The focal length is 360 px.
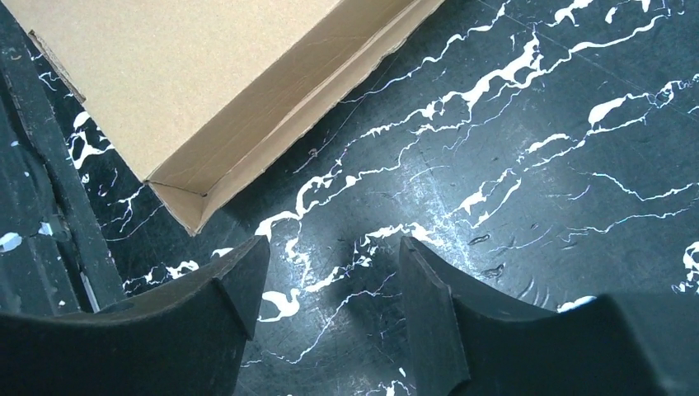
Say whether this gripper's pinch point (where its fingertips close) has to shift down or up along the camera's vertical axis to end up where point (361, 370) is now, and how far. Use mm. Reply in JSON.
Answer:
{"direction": "down", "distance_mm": 88}

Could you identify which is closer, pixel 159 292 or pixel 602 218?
pixel 159 292

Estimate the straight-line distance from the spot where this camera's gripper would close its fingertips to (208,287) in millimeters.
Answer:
66

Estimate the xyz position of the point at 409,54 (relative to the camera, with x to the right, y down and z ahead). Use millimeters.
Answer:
(40, -101, 243)

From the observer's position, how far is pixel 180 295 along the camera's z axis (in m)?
0.084

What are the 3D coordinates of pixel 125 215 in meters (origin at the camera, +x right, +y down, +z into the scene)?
(-0.161, 0.010, 0.255)

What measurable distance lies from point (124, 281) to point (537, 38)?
0.328m

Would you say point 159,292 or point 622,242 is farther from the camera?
point 622,242

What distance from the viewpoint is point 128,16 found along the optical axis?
0.657ft

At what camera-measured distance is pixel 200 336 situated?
8.0 cm

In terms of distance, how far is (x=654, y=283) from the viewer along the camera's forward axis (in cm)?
21.0

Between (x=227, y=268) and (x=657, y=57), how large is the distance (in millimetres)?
283

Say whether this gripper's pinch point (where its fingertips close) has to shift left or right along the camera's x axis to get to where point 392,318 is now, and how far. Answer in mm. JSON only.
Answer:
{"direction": "right", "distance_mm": 35}

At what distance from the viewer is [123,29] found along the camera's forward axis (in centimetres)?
20.0

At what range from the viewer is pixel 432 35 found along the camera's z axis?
243 mm

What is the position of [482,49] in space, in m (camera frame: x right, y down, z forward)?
(0.089, -0.101, 0.238)

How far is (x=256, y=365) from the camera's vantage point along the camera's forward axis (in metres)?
0.232

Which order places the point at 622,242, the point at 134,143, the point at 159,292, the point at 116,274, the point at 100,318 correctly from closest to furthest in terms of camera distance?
the point at 100,318 < the point at 159,292 < the point at 134,143 < the point at 622,242 < the point at 116,274

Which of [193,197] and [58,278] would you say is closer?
[193,197]

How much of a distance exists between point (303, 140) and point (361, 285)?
0.342 feet

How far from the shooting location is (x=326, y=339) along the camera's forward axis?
9.00 inches

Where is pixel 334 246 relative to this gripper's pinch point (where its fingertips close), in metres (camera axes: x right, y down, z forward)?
(-0.003, 0.012, 0.086)

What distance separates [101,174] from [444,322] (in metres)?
0.277

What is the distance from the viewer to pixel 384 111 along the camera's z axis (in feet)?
0.790

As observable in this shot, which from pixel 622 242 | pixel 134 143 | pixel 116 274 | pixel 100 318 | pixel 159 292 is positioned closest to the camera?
pixel 100 318

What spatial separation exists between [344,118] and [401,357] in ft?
0.523

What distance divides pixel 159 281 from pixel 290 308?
0.312ft
